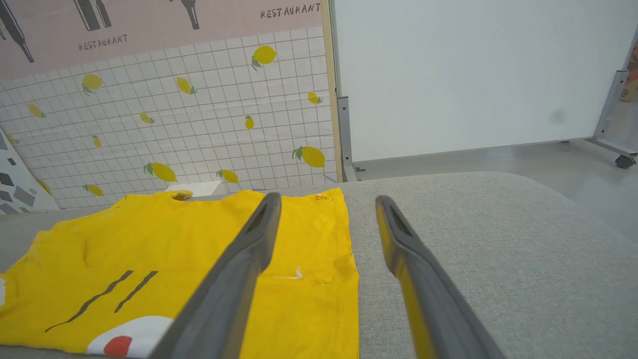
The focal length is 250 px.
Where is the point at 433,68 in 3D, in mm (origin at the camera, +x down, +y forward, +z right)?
(-422, 932, 437)

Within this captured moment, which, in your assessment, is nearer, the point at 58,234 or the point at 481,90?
the point at 58,234

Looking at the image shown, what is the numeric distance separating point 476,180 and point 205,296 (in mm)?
436

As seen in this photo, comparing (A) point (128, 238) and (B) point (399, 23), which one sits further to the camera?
(B) point (399, 23)

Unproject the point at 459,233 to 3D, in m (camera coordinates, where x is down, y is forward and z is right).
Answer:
(0.063, 0.283, 0.162)

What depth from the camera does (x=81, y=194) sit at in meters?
1.027

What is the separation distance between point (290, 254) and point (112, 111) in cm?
95.6

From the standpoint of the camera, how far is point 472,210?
12.59 inches

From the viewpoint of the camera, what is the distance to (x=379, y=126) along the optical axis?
1.047m

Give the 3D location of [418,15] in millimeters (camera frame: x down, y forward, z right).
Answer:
(-574, 851, 349)

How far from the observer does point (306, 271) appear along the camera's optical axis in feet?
0.825

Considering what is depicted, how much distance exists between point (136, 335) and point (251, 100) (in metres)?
0.743

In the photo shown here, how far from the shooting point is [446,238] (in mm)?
277

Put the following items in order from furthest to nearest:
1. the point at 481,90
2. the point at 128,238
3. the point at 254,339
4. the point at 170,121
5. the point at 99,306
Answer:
the point at 481,90 → the point at 170,121 → the point at 128,238 → the point at 99,306 → the point at 254,339

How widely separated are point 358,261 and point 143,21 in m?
0.920

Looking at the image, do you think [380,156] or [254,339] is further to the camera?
[380,156]

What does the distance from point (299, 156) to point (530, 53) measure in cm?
95.6

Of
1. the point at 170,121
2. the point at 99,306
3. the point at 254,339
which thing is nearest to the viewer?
the point at 254,339

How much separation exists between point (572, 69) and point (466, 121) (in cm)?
43.9

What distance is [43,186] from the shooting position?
100.9 cm

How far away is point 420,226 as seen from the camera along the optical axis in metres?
0.299

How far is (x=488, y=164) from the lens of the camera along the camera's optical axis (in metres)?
1.127

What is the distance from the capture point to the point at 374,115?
3.357ft
